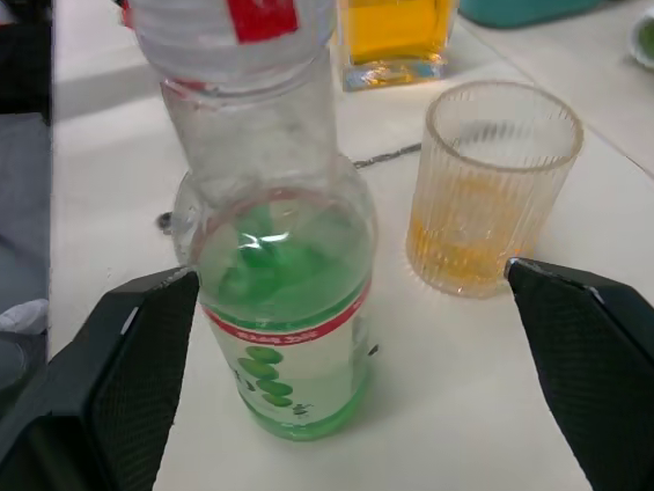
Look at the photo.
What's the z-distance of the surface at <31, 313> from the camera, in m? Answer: That's 1.019 m.
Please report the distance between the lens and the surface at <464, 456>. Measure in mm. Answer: 202 mm or so.
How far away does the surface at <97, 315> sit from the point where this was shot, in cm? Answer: 7.0 cm.
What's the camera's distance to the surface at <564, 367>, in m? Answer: I'd say 0.084 m.
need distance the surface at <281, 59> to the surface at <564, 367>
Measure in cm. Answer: Looks like 7.6 cm.
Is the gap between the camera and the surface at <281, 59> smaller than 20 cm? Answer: yep
